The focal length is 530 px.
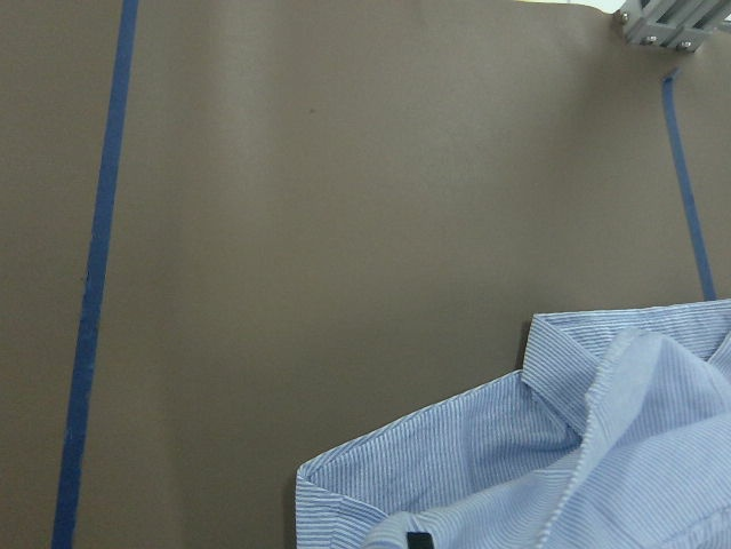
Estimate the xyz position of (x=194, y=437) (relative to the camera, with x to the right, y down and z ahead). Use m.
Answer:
(-0.089, 0.083, 0.277)

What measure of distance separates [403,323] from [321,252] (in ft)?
0.214

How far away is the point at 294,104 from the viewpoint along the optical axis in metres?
0.348

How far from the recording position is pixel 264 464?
279 mm

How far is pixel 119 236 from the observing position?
0.988ft

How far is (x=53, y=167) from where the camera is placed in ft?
1.005

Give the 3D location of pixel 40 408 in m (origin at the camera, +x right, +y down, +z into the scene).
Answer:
(-0.165, 0.066, 0.268)

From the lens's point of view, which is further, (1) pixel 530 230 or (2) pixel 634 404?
(1) pixel 530 230

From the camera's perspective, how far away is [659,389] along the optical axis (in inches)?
11.33

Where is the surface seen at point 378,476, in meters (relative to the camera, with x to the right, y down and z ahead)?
(0.007, 0.107, 0.286)

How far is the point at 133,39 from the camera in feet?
1.115

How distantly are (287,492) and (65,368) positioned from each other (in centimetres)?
13.2

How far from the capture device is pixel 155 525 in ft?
0.859

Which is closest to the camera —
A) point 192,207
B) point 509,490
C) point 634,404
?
point 509,490

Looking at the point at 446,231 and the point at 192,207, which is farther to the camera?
the point at 446,231

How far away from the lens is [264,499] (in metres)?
0.274

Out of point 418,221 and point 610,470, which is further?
point 418,221

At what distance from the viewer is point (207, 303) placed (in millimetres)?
298

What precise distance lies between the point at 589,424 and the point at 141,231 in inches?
10.27

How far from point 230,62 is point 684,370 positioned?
13.02 inches

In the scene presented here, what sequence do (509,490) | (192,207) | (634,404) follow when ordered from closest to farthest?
(509,490), (634,404), (192,207)

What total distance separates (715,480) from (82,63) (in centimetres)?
43.1

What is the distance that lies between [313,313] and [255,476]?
9.2 centimetres
